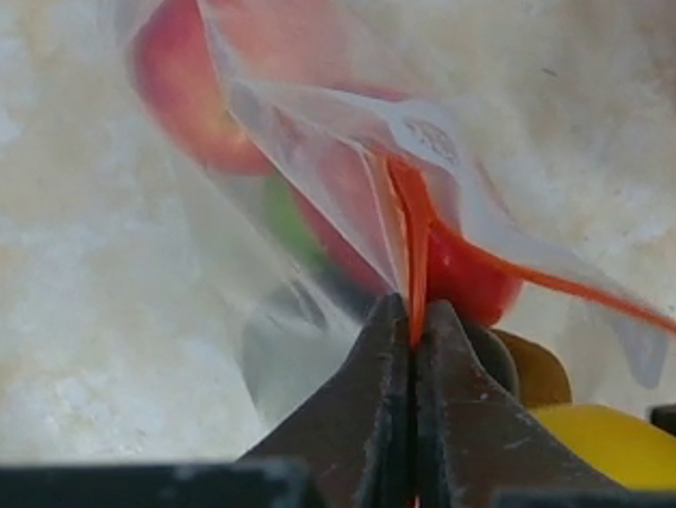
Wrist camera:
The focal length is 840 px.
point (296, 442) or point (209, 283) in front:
point (296, 442)
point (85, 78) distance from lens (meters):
0.399
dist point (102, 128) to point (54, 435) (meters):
0.151
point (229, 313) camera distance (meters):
0.415
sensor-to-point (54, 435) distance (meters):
0.423
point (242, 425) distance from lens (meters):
0.426
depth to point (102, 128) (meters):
0.402
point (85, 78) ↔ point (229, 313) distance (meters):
0.129
